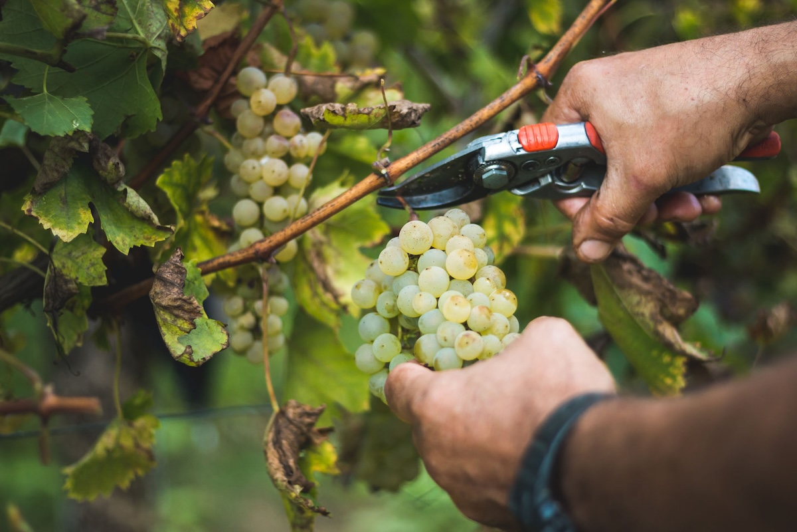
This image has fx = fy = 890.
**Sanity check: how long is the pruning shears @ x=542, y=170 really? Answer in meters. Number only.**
0.212

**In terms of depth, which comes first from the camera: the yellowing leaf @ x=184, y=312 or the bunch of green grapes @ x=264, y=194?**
yellowing leaf

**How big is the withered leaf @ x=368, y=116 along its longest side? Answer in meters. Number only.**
0.063

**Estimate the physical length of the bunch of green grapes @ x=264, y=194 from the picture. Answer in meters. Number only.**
0.160

